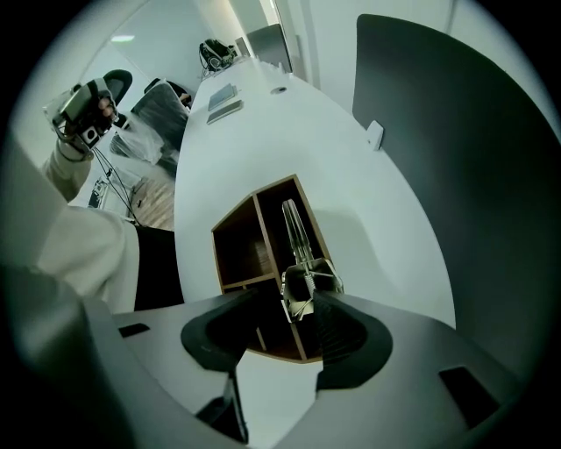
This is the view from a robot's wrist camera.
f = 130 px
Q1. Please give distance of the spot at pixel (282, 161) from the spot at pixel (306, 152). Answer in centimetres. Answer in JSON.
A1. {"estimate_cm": 6}

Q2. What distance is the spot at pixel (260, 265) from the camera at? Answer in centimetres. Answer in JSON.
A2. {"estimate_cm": 25}

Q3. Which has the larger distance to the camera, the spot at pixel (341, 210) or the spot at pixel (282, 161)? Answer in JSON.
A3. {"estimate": "spot at pixel (282, 161)"}

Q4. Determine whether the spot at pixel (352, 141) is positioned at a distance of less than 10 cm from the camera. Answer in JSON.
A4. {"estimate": false}

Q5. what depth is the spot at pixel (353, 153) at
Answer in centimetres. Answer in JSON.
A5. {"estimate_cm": 25}

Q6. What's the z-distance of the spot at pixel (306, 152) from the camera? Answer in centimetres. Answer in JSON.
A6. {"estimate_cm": 28}

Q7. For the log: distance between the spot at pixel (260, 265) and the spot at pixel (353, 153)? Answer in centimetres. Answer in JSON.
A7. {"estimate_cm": 31}

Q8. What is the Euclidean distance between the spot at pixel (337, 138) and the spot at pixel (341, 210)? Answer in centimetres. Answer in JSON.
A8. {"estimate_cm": 19}

